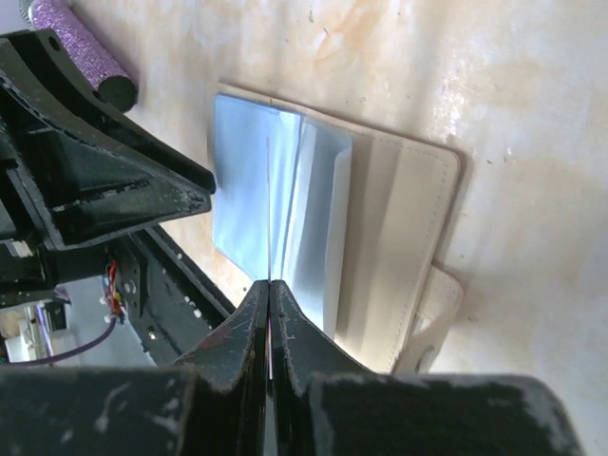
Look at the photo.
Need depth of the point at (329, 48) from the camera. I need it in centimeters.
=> 17.3 centimeters.
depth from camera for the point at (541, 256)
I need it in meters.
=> 0.125 meters.
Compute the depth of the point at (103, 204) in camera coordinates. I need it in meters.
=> 0.211 meters.
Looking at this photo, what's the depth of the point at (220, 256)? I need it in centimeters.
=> 27.6 centimeters.
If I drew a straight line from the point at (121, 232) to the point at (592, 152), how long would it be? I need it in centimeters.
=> 20.5 centimeters.
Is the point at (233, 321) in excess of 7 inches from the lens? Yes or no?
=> No.
